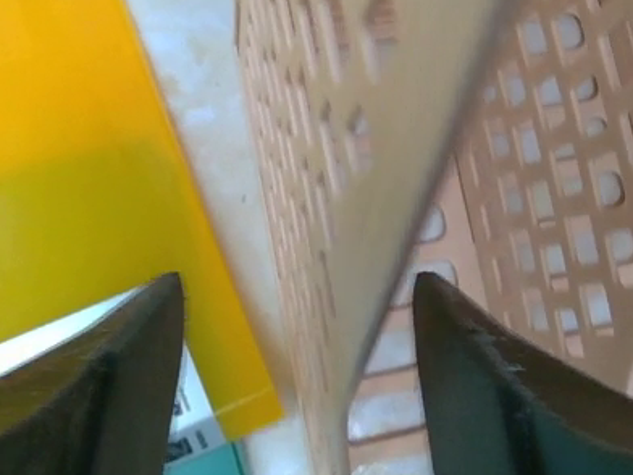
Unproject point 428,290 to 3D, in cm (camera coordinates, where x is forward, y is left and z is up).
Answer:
(13.4, -2.1, -1.0)

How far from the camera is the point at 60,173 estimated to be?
10.68 inches

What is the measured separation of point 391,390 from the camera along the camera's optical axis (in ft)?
0.915

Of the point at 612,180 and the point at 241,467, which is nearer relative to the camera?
the point at 612,180

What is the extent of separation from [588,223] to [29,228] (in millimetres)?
200

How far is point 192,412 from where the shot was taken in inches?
10.01

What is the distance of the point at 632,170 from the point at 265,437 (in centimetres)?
16.9

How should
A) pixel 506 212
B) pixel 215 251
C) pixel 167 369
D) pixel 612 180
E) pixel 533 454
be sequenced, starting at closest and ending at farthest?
pixel 533 454, pixel 167 369, pixel 612 180, pixel 506 212, pixel 215 251

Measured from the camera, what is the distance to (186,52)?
0.285m

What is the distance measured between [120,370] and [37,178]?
19.7 cm

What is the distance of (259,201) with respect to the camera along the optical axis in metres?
0.281

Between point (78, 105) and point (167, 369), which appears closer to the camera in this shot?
point (167, 369)

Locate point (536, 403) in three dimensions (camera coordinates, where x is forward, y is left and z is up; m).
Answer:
(0.082, -0.026, -0.019)

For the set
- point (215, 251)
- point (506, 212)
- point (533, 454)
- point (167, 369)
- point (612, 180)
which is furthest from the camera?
point (215, 251)

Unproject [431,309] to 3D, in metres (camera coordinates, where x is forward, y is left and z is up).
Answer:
(0.126, -0.021, -0.013)

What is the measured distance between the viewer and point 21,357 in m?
0.247

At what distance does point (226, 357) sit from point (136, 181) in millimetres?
77

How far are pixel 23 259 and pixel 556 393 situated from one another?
228mm

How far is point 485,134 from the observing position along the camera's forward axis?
257mm

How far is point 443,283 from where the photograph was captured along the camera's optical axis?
135mm

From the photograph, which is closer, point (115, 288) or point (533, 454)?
point (533, 454)

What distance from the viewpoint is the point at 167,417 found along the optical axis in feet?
0.419
